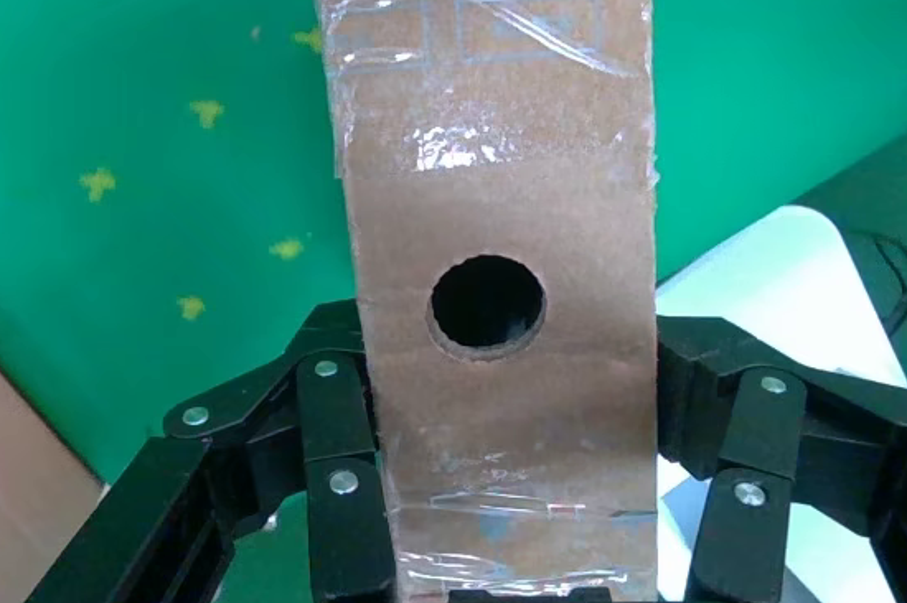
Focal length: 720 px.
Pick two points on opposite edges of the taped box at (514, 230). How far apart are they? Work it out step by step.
True size ≈ 4.9 cm
Opposite edges: (352, 233), (652, 228)
Size in the image = √((652 - 352)² + (233 - 228)²) = 300 px
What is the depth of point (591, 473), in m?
0.129
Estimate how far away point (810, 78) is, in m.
0.378
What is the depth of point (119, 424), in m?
0.353
